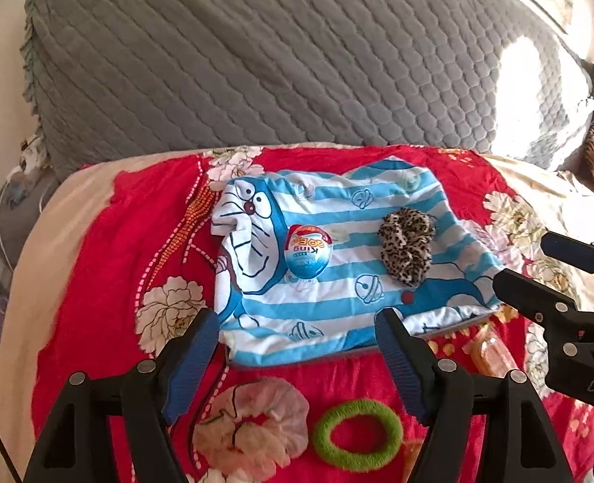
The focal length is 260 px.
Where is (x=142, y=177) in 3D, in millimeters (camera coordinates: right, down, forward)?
(-280, -114, 409)

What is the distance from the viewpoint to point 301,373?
0.24 metres

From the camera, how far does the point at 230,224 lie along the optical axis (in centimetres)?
30.1

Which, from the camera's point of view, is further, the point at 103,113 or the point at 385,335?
the point at 103,113

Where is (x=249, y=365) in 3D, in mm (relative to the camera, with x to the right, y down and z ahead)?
(-40, 102, 199)

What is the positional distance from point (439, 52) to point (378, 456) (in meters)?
0.72

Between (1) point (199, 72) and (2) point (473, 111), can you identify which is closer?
(1) point (199, 72)

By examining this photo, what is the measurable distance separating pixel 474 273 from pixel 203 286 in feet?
1.06

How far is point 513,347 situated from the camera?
0.736ft

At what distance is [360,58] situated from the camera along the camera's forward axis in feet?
1.45

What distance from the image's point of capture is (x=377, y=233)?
33.5 centimetres

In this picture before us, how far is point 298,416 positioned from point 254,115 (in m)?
0.53

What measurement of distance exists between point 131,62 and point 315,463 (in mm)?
694

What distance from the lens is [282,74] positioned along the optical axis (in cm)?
45.3

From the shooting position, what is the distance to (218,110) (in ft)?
1.58

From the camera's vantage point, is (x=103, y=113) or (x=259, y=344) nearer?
(x=259, y=344)

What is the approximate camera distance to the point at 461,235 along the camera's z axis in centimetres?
30.1

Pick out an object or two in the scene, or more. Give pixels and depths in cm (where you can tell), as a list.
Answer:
- green fuzzy hair ring [357,433]
- red flowered bedspread [102,274]: 27.4 cm
- pink sheer scrunchie [253,428]: 16.9 cm
- red-and-blue foil egg [308,254]: 28.0 cm
- blue-and-white striped cartoon-cat cloth [338,304]: 28.7 cm
- leopard-print fabric scrunchie [408,243]: 31.1 cm
